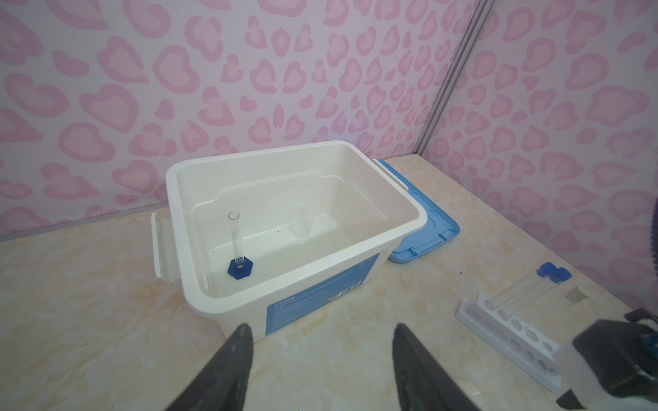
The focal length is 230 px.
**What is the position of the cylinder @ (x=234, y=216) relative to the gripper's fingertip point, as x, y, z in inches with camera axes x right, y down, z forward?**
(-6.1, -1.3, 12.8)

